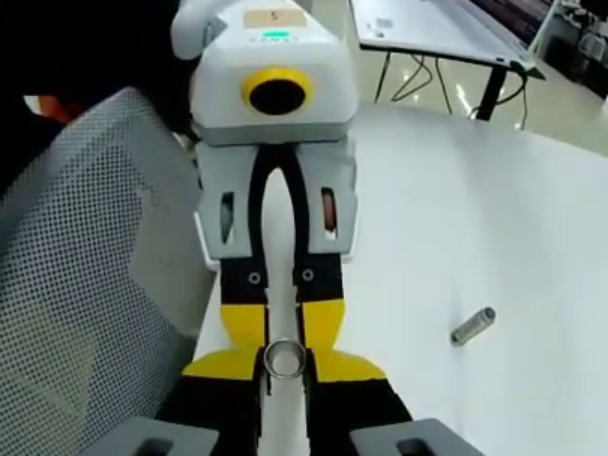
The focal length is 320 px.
> How far into the scene is the surface at (466, 279), counting from the camera?
29 cm
> Calculate the distance from the surface at (270, 294) to the surface at (346, 326).
7 cm
> How much distance separates the camera from the surface at (270, 294)?
28 cm
